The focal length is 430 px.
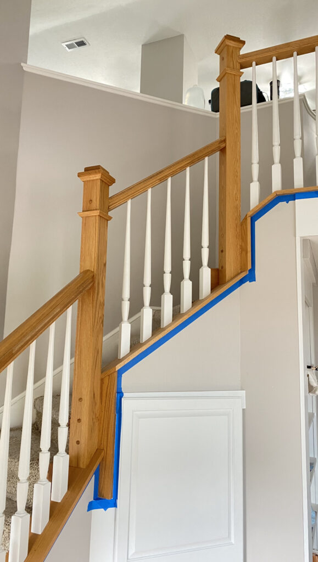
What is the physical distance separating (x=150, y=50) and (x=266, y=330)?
3.62 m

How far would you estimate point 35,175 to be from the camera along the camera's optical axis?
302 cm

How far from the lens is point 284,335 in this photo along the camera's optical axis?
81.8 inches

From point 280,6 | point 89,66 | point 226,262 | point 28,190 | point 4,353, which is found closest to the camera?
point 4,353

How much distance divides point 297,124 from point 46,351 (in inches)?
81.8

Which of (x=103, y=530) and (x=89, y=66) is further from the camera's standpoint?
(x=89, y=66)

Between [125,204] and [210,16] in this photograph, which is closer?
[125,204]

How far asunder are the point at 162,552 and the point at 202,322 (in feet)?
3.33

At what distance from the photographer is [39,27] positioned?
426 centimetres

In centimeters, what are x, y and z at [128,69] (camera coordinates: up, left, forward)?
(241, 35, 487)

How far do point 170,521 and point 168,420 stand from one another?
0.42m

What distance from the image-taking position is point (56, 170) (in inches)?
121

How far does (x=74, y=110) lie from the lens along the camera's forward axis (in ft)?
10.5

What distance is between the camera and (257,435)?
205 centimetres

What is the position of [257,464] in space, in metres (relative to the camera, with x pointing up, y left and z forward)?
(-0.87, -0.47, 2.03)

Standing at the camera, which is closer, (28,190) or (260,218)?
(260,218)

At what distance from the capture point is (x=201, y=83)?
5.07 m

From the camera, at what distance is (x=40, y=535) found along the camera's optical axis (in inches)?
57.1

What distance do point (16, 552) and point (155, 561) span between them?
0.73 m

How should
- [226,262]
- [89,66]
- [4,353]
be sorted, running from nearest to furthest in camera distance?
[4,353], [226,262], [89,66]

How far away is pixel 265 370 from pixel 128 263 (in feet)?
2.79

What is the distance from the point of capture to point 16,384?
9.14 ft

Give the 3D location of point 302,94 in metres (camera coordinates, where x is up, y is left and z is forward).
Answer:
(1.45, -1.12, 3.32)
